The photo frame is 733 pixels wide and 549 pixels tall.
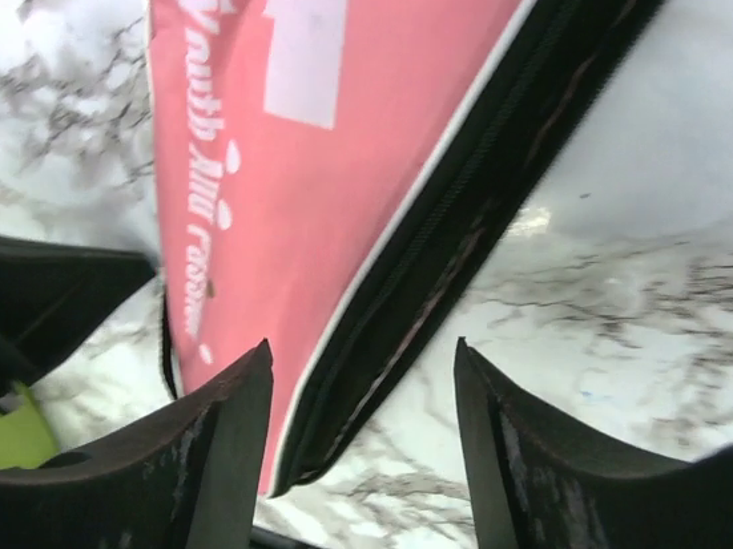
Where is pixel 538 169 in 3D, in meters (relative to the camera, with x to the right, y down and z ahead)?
(0.057, -0.035, 0.173)

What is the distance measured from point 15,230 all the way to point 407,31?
353mm

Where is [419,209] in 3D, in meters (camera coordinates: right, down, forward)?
(0.017, -0.021, 0.169)

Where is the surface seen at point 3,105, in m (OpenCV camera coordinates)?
(-0.214, -0.099, 0.315)

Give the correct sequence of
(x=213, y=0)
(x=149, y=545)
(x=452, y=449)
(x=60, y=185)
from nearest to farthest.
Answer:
1. (x=149, y=545)
2. (x=213, y=0)
3. (x=452, y=449)
4. (x=60, y=185)

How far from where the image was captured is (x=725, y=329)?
16.3 cm

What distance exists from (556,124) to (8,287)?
9.67 inches

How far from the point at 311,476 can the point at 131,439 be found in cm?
21.4

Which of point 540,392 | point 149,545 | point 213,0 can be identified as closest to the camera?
point 149,545

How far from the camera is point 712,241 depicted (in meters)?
0.154

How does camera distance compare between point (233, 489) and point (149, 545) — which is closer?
point (149, 545)

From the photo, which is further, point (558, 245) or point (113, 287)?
point (113, 287)

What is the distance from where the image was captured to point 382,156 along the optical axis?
0.161 m

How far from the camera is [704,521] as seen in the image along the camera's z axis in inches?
1.51

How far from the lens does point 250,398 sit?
12.4 centimetres

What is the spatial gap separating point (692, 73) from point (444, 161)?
7.1 centimetres

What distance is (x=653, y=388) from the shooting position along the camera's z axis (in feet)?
0.603

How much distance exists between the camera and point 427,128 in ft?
0.502

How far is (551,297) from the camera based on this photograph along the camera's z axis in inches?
7.44

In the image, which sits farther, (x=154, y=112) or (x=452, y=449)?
(x=452, y=449)

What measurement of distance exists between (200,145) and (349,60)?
74mm

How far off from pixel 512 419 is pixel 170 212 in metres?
0.188

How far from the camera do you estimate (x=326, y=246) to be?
18.4 cm
